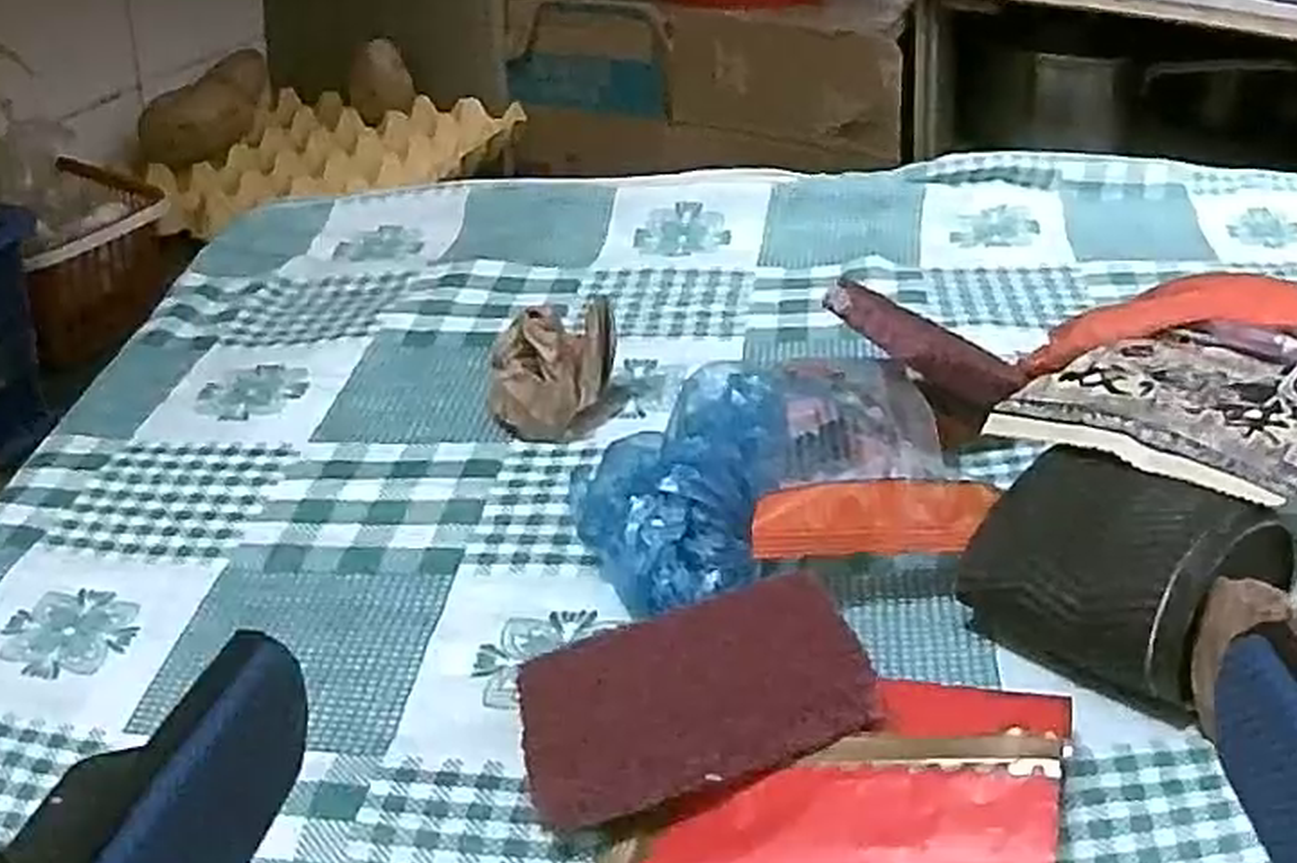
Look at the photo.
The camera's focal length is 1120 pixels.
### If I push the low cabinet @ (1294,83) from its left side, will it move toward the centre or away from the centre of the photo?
Away from the centre.

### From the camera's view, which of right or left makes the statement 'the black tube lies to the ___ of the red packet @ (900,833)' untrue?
Left.

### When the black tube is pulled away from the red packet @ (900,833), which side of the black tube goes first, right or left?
Right.

